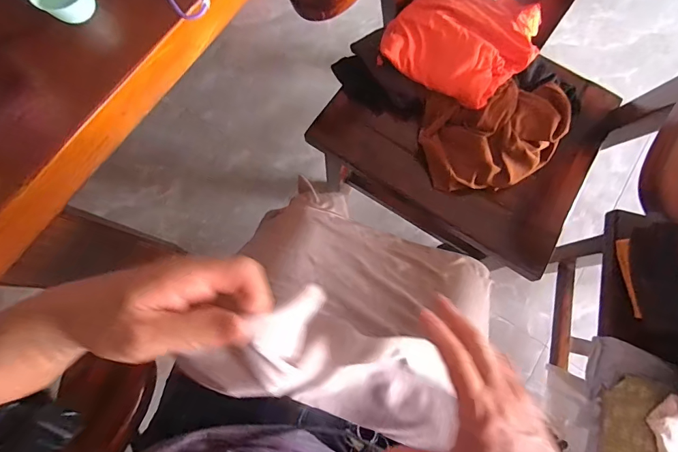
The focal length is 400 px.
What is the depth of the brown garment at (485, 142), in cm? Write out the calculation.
Opposite edges: (418, 133), (567, 133)
True size: about 25.9 cm
Size in pixels = 567 - 418 = 149 px
Distance from the camera = focal length * true size / size in pixels = 400 * 25.9 / 149 = 69.5 cm
